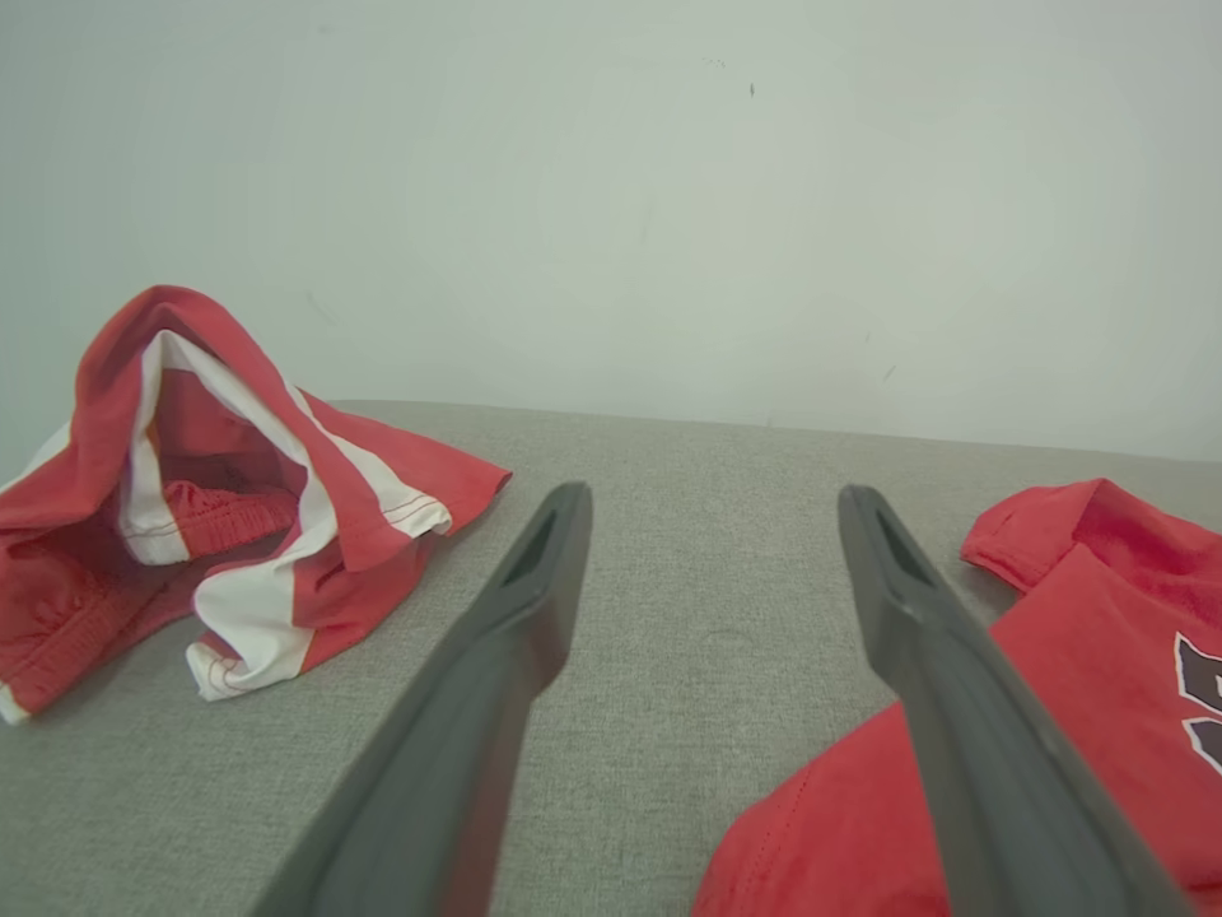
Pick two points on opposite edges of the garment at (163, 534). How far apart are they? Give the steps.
True size ≈ 13.0 cm
Edges: (38, 452), (339, 650)
Apparent size = sqrt((339 - 38)^2 + (650 - 452)^2) = 360 px
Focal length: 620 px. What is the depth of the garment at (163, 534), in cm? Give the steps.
Distance from the camera = focal length * true size / apparent size = 620 * 13.0 / 360 = 22.4 cm
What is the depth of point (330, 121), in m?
0.539
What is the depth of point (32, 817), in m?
0.187
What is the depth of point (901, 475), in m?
0.426
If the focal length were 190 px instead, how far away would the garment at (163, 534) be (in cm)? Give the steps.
Distance from the camera = focal length * true size / apparent size = 190 * 13.0 / 360 = 6.9 cm
